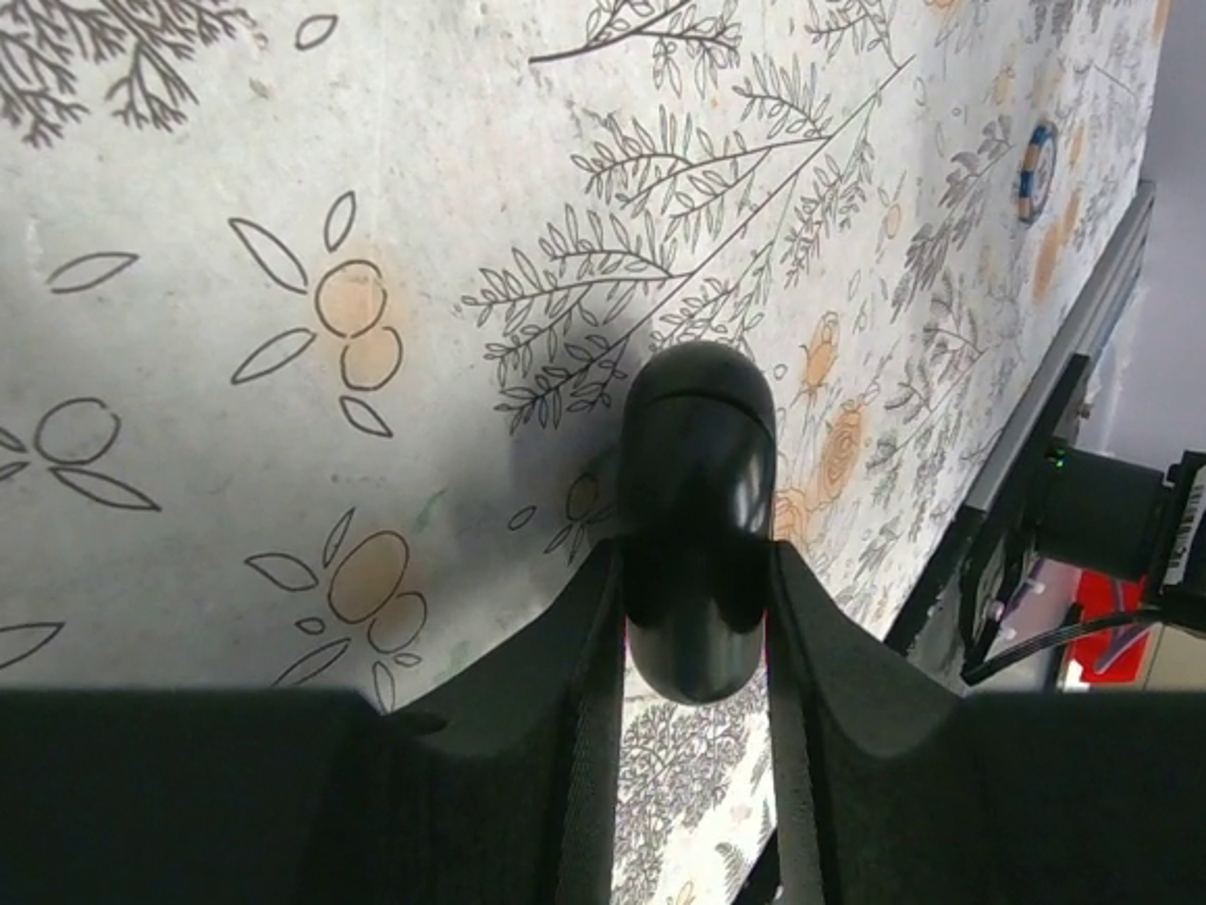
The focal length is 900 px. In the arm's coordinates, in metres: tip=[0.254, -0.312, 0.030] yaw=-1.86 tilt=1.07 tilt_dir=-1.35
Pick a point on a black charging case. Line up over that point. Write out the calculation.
Black charging case: at (697, 523)
Spot straight below the gripper: (604, 517)
Error right in the picture: about -0.015 m, after correcting for the viewing angle (in raw pixels, the point is right of the landing spot)
Error up in the picture: about 0.015 m
Picture right, in the arm's axes = (cos(yaw), sin(yaw)) = (cos(-1.86), sin(-1.86)) = (-0.285, -0.958)
Picture up, in the arm's axes = (-sin(yaw), cos(yaw)) = (0.958, -0.285)
Move = error right * picture right + error up * picture up = -0.015 * (-0.285, -0.958) + 0.015 * (0.958, -0.285) = (0.019, 0.010) m
Goal = tip + move = (0.254, -0.312) + (0.019, 0.010) = (0.273, -0.302) m
Length of the move = sqrt(0.019^2 + 0.010^2) = 0.021 m
Already lined up (within 0.02 m)? 0.021 >= 0.02, so no
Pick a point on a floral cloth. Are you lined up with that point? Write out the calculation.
Floral cloth: at (142, 179)
Spot straight below the gripper: (604, 517)
Error right in the picture: about -0.065 m
Error up in the picture: about 0.066 m
Picture right, in the arm's axes = (cos(yaw), sin(yaw)) = (cos(-1.86), sin(-1.86)) = (-0.285, -0.958)
Picture up, in the arm's axes = (-sin(yaw), cos(yaw)) = (0.958, -0.285)
Move = error right * picture right + error up * picture up = -0.065 * (-0.285, -0.958) + 0.066 * (0.958, -0.285) = (0.082, 0.043) m
Goal = tip + move = (0.254, -0.312) + (0.082, 0.043) = (0.336, -0.269) m
Length of the move = sqrt(0.082^2 + 0.043^2) = 0.093 m
Lined up (within 0.02 m)? 0.093 >= 0.02, so no
